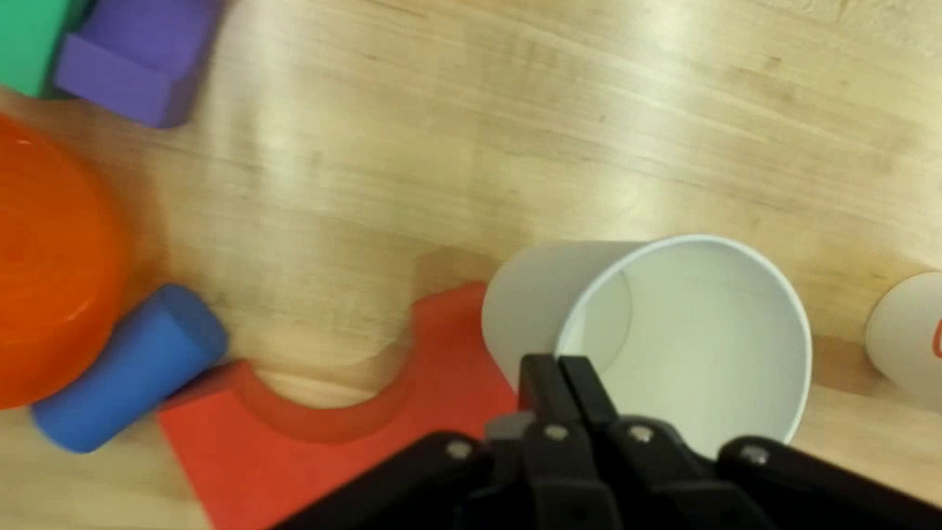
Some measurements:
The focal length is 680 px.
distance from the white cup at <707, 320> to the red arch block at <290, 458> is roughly 178 mm
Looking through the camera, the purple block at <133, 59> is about 240 mm away.
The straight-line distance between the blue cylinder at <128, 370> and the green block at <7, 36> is 124 mm.
